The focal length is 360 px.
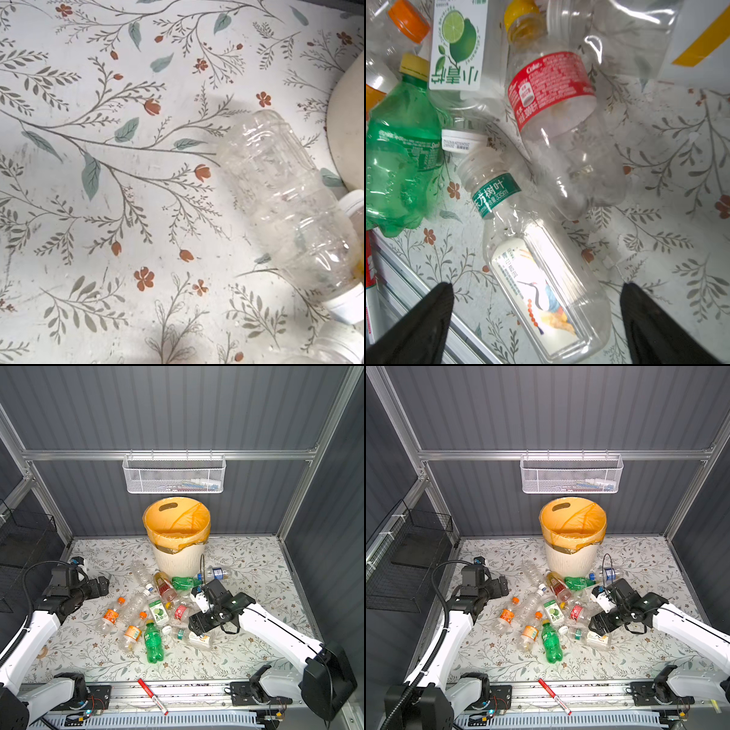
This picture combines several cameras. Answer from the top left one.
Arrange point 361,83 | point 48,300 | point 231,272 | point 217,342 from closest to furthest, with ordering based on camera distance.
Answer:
point 48,300 → point 217,342 → point 231,272 → point 361,83

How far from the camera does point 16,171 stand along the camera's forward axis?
0.283 m

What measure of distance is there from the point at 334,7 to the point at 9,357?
49.2 centimetres

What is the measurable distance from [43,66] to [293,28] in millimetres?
278

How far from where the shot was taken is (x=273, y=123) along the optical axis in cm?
29.1

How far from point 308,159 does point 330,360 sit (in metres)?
0.139

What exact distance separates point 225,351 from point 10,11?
34.2cm

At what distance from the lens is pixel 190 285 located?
0.933 ft

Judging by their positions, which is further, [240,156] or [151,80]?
[151,80]

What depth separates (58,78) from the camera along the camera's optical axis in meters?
0.329

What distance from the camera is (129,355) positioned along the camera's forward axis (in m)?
0.250

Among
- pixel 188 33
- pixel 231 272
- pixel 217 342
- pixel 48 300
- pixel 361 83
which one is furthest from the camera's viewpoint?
pixel 188 33

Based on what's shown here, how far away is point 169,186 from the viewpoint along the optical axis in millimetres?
315

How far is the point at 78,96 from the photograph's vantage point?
0.327m

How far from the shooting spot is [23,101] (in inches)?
12.22

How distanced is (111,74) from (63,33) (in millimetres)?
60

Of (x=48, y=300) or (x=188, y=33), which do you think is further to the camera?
(x=188, y=33)

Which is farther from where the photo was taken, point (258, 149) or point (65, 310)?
point (258, 149)

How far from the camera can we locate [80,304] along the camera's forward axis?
0.255 m

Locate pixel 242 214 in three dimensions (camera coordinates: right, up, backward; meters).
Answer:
(0.052, -0.029, -0.323)

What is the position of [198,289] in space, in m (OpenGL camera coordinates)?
(0.012, -0.081, -0.285)

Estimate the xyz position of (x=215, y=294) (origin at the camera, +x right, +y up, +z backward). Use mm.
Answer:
(26, -85, -288)

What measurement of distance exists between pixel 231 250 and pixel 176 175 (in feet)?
0.251
